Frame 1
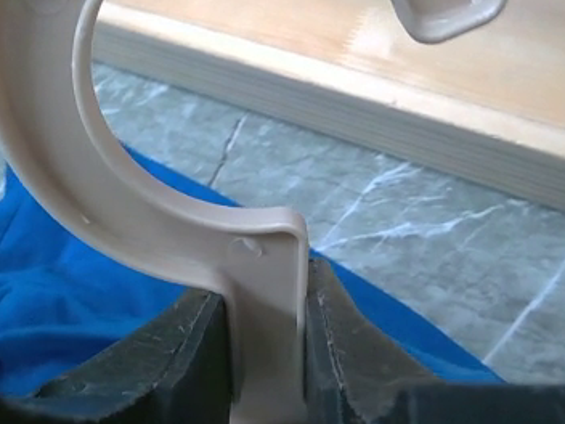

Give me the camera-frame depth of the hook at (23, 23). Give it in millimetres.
It's about 91 millimetres away.
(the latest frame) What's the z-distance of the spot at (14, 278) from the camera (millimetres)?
I'd say 335 millimetres.
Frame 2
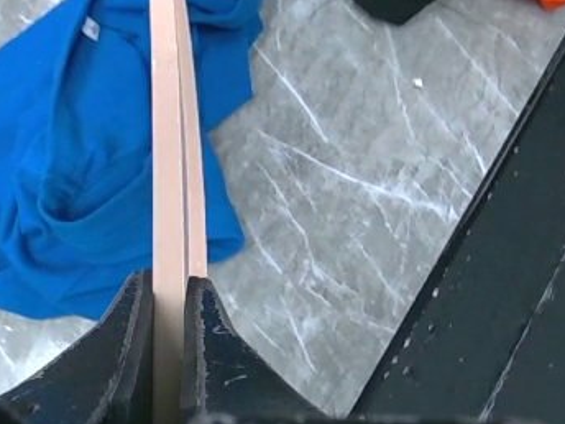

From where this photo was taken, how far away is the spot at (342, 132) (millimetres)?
455 millimetres or so.
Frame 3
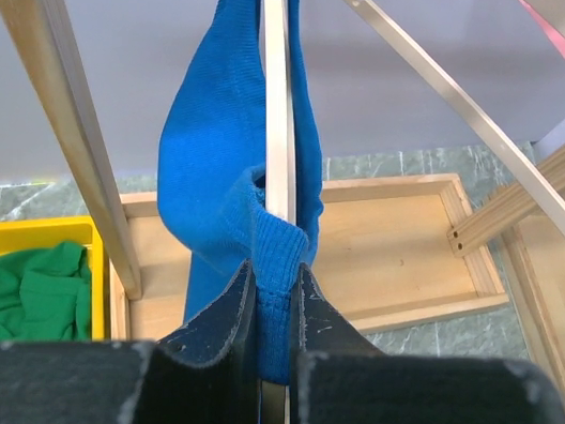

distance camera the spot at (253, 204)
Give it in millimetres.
137 millimetres, roughly.
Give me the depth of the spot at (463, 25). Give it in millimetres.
557 millimetres or so.
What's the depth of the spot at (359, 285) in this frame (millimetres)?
It's 643 millimetres away.
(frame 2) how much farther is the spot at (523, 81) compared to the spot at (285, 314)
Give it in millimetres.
The spot at (523, 81) is 76 millimetres farther back.
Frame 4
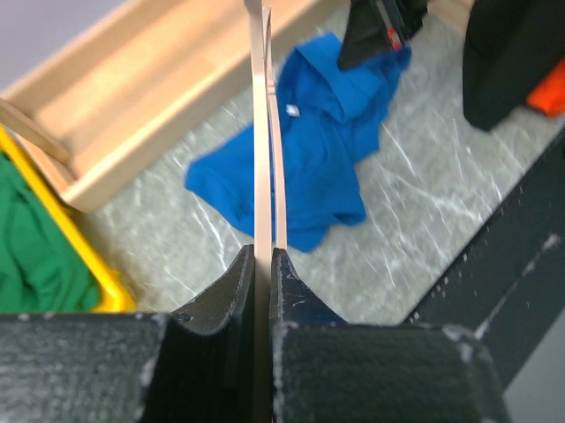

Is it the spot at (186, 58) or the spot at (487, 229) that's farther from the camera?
The spot at (186, 58).
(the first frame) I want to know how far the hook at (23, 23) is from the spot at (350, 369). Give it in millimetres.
My estimate is 67 millimetres.
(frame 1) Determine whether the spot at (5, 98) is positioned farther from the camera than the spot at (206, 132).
no
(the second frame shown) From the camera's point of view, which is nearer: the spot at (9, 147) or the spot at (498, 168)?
The spot at (9, 147), by the look of it.
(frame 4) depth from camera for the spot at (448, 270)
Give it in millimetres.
423 millimetres, roughly.
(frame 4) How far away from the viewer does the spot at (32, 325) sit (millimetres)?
Roughly 34 millimetres from the viewpoint.
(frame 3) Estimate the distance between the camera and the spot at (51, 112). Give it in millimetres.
Looks like 224 millimetres.
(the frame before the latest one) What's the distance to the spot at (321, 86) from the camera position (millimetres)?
It's 599 millimetres away.
